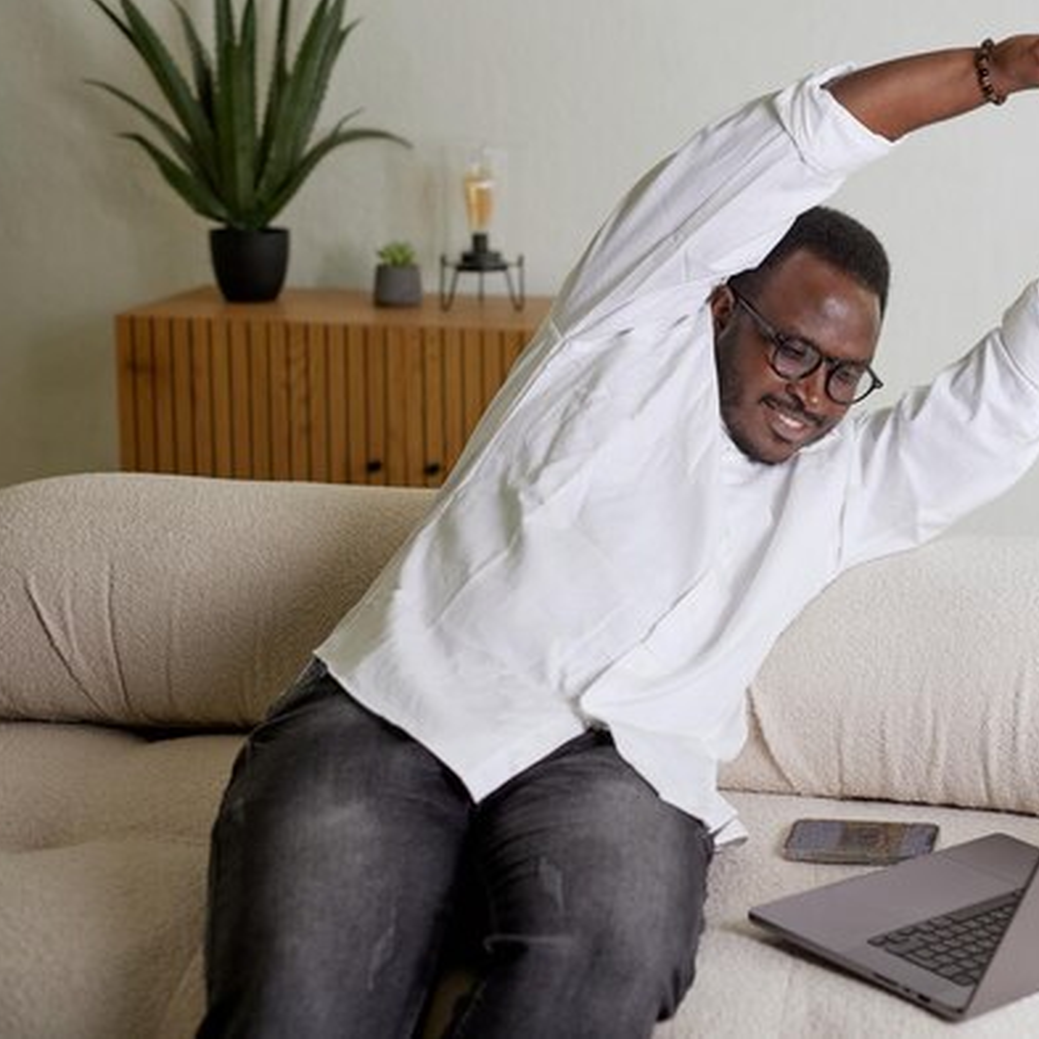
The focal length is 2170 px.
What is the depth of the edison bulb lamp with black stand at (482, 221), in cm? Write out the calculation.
Edges: (484, 149), (482, 301)
Real span parallel to the image plane: about 27.4 cm
Span in pixels = sqrt((484 - 482)^2 + (301 - 149)^2) = 152 px
Depth = focal length * real span / span in pixels = 2170 * 27.4 / 152 = 391.2 cm
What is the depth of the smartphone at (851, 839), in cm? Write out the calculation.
Edges: (784, 840), (935, 845)
Real span parallel to the image plane: about 15.0 cm
Span in pixels = sqrt((935 - 784)^2 + (845 - 840)^2) = 151 px
Depth = focal length * real span / span in pixels = 2170 * 15.0 / 151 = 215.6 cm
